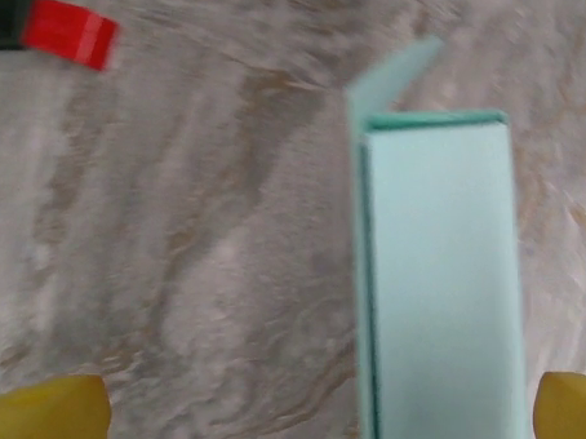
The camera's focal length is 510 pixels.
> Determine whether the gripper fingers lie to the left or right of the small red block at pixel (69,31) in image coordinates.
right
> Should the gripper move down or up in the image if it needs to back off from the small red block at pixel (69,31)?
down
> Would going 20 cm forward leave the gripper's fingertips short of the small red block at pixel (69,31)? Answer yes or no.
Yes.
